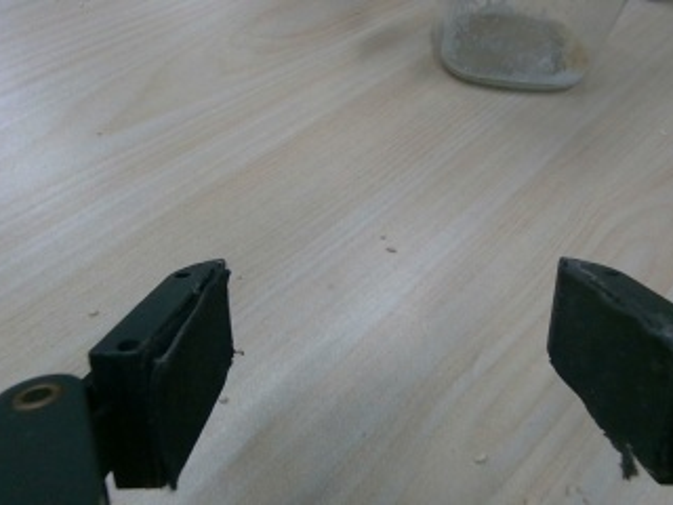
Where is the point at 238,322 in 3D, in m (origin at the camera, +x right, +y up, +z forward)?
(-0.030, -0.022, 0.140)

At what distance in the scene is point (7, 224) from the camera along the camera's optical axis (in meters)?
0.159

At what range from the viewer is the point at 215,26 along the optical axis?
23.0 centimetres

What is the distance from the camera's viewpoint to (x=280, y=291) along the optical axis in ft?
0.481

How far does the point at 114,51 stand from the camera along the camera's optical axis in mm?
216

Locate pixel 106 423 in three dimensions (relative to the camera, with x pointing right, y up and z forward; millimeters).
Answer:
(-33, -24, 66)

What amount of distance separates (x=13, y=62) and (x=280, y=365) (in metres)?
0.191

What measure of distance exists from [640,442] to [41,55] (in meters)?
0.261

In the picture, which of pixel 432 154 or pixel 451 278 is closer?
pixel 451 278

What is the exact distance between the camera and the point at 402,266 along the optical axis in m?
0.153

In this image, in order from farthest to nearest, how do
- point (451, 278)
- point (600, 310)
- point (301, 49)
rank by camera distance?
point (301, 49) → point (451, 278) → point (600, 310)

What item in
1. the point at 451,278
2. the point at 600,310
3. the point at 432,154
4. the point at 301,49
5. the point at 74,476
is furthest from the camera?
the point at 301,49

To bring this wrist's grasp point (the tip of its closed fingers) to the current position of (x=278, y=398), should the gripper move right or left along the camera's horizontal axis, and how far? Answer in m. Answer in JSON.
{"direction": "left", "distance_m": 0.030}

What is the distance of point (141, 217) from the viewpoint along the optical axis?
16.2cm

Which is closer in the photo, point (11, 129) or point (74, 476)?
point (74, 476)

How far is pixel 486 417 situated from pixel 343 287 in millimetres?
57

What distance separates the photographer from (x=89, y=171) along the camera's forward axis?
0.570ft

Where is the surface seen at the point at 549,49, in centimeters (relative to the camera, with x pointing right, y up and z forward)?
(10.7, 10.1, 22.2)

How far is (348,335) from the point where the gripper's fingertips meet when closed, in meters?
0.033

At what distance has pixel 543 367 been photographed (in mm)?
134

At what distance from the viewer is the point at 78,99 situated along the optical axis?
0.196 metres

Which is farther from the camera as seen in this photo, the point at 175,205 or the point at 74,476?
the point at 175,205

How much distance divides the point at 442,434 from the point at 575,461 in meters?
0.036

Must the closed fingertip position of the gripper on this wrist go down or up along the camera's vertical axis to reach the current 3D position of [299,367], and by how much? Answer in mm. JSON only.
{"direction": "down", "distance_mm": 26}

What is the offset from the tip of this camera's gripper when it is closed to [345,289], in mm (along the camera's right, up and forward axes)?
(-11, -4, 35)

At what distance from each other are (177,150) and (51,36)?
0.344 feet

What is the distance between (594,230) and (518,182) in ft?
0.108
